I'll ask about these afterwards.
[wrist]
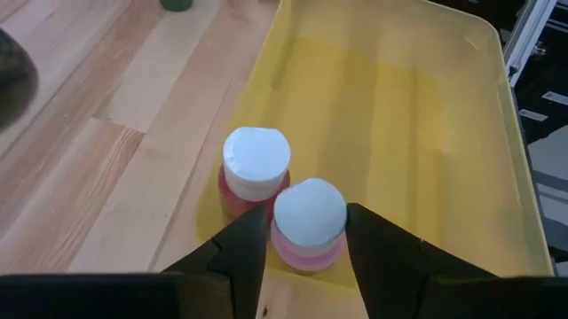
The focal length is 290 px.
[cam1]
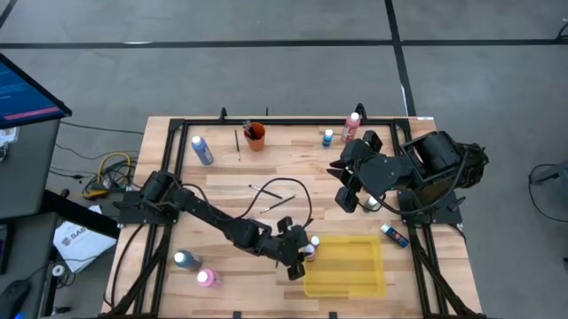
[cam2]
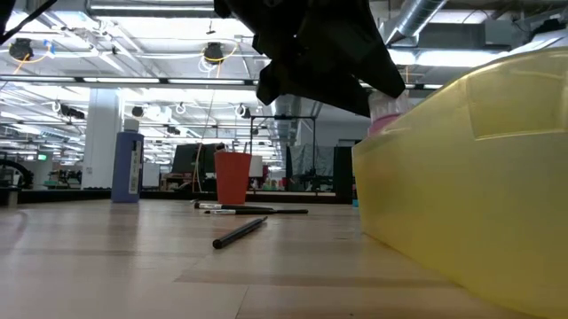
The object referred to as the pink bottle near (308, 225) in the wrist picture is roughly 3.6 centimetres long.
